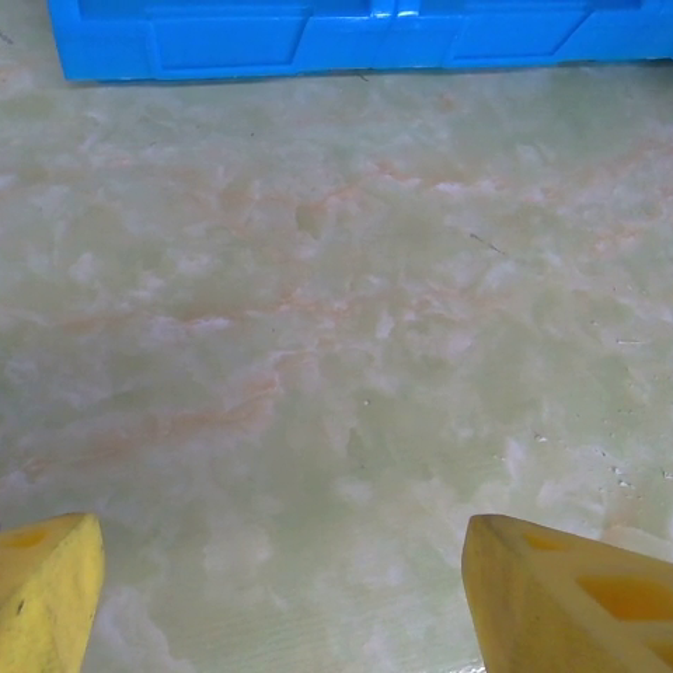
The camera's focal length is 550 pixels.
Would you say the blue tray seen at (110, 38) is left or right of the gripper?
Left, no doubt.
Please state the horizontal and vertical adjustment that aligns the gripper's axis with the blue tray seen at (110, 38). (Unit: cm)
Move the gripper 7.9 cm left and 6.9 cm up.
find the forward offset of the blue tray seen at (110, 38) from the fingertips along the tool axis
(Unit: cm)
Something like 20.5 cm.
